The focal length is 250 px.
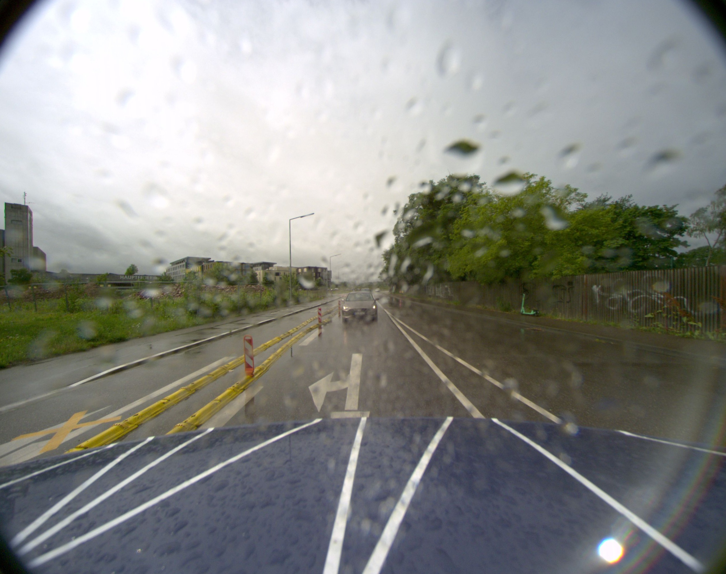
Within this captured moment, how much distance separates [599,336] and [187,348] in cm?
1305

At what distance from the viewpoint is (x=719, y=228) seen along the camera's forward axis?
149 feet

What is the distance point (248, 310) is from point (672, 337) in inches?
759

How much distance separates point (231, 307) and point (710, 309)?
62.5ft

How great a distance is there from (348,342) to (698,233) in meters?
75.8

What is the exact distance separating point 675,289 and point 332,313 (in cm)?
1561

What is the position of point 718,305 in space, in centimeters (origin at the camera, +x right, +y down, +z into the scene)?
(922, 42, 664)

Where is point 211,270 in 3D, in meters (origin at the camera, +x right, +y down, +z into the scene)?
(-38.50, -4.96, 64.13)

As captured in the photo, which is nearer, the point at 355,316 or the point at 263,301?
the point at 355,316

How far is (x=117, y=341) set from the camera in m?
7.57

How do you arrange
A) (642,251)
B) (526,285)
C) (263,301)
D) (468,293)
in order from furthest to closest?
(642,251), (468,293), (263,301), (526,285)

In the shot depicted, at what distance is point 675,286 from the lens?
7.90 m

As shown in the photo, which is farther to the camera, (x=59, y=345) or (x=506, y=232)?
(x=506, y=232)

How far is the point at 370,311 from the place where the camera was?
12.5 metres

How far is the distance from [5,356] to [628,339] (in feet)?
53.3

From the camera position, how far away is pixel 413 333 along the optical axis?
380 inches

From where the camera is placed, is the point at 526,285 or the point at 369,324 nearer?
the point at 369,324

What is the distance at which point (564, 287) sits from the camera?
1194cm

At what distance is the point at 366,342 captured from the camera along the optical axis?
26.3 feet

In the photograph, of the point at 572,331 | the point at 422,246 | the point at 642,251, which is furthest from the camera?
the point at 642,251

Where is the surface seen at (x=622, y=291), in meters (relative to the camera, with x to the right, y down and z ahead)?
(9.54, 0.04, 9.41)

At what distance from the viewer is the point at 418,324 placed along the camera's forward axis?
1199 cm

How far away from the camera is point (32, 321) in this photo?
12451mm
